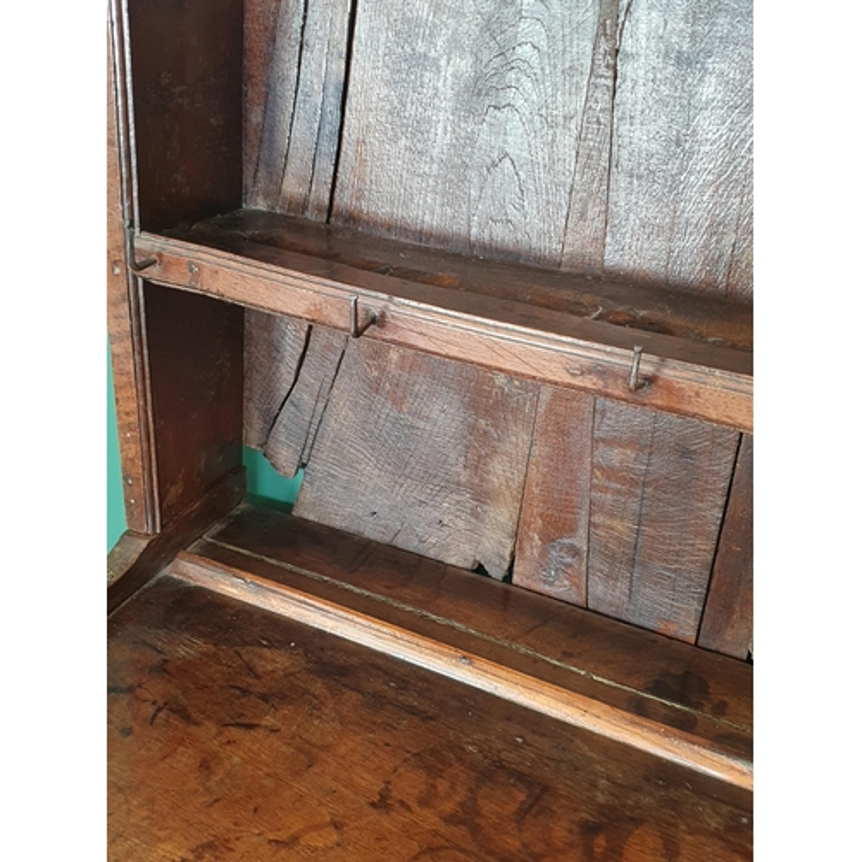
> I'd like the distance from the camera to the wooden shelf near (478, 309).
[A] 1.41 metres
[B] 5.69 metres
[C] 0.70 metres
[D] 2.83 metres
A
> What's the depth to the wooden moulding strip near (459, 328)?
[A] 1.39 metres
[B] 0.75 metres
A
